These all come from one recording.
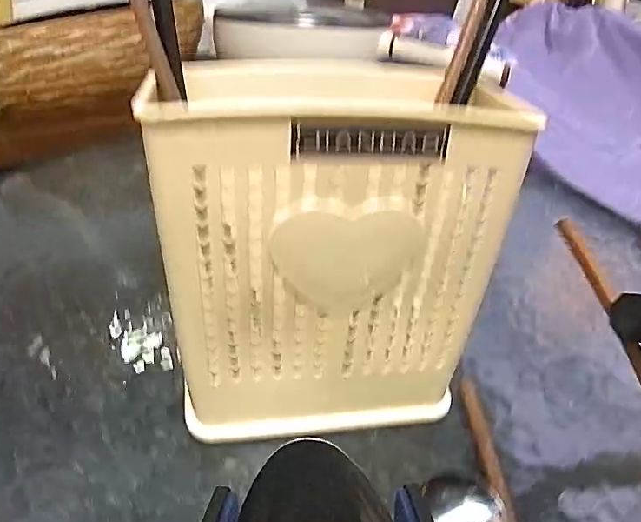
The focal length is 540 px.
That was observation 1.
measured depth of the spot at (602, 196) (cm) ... 66
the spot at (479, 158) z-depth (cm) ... 18
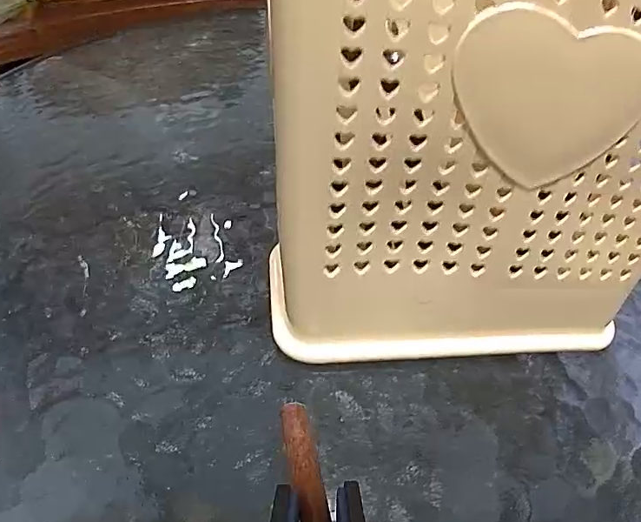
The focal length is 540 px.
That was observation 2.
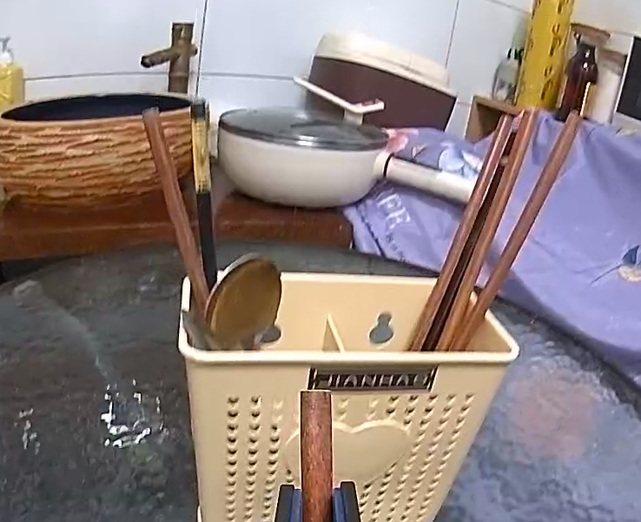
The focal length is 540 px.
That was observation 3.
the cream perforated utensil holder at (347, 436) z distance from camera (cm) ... 22
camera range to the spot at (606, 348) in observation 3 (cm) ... 69
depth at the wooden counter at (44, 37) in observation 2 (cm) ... 55
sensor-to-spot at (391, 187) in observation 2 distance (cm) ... 13
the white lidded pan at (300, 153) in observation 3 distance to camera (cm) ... 78
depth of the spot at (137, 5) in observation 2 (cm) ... 58
